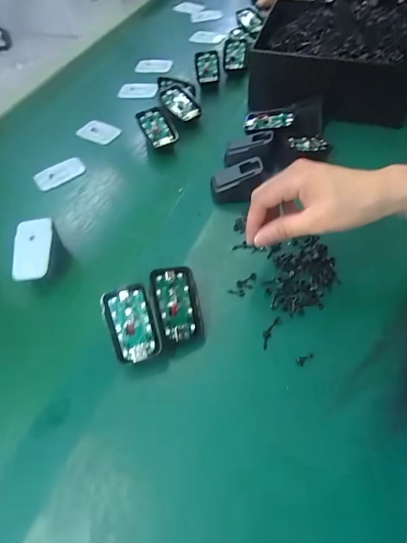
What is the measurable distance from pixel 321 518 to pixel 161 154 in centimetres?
44.2

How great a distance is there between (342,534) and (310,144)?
0.41 metres

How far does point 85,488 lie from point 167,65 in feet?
2.25

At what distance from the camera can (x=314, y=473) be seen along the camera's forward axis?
0.28 m

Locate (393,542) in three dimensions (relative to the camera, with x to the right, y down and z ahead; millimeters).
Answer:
(131, 186, 240)

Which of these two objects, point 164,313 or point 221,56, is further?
point 221,56

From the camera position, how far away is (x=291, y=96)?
50.9 cm

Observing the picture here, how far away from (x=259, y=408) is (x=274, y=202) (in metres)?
0.19

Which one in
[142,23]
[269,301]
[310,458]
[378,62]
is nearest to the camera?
[310,458]

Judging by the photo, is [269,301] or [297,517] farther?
[269,301]

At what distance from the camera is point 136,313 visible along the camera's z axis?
0.33 metres

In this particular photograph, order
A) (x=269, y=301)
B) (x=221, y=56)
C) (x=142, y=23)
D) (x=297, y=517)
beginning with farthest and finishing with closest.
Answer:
(x=142, y=23), (x=221, y=56), (x=269, y=301), (x=297, y=517)

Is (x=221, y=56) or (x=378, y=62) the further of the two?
(x=221, y=56)

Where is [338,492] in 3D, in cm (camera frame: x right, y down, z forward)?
(10.2, 16.8, 26.4)

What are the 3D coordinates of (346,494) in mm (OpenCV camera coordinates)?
(108, 168, 262)

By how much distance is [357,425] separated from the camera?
0.958 ft

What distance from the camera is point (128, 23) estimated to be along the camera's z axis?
79.5 cm

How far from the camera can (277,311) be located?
1.134ft

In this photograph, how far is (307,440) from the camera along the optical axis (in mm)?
295

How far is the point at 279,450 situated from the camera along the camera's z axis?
294mm

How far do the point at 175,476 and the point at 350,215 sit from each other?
0.26m

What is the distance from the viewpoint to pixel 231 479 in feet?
0.92

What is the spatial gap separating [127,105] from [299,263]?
17.43 inches
